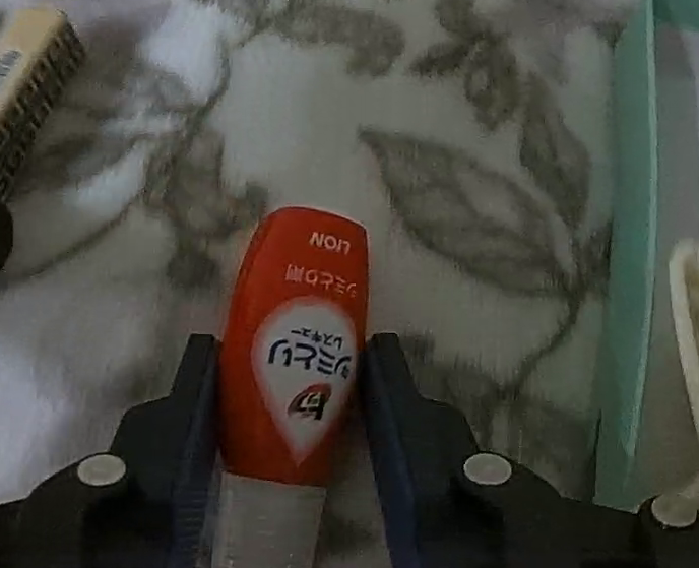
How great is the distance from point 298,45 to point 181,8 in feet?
0.12

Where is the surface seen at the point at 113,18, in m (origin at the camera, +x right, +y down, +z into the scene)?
(-0.067, -0.075, 0.158)

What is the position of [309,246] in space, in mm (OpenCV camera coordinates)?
(-7, -7, 114)

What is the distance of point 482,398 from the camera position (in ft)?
0.42

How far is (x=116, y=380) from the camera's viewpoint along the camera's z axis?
0.423 ft

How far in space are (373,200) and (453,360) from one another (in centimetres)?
4.0

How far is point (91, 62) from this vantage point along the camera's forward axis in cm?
15.4

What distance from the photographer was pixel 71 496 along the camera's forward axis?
0.07 metres

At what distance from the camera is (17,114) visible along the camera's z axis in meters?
0.14

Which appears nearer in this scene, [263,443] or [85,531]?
[85,531]

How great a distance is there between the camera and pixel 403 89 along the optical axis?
0.494 feet

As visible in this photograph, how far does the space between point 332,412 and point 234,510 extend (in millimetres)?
27

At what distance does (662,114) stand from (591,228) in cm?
3.9

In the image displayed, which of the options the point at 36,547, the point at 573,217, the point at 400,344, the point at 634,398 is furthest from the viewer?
the point at 573,217

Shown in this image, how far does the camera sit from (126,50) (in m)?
0.15

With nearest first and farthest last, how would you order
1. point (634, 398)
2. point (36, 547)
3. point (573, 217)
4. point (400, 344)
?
1. point (36, 547)
2. point (634, 398)
3. point (400, 344)
4. point (573, 217)

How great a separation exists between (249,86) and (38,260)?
0.07 m

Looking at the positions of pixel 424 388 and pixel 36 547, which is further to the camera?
pixel 424 388

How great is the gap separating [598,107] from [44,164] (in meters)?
0.14

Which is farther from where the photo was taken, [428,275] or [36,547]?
[428,275]

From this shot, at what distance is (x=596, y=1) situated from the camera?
16.0 cm

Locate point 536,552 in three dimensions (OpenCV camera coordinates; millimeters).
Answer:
(23, 33, 69)

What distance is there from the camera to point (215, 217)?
141mm
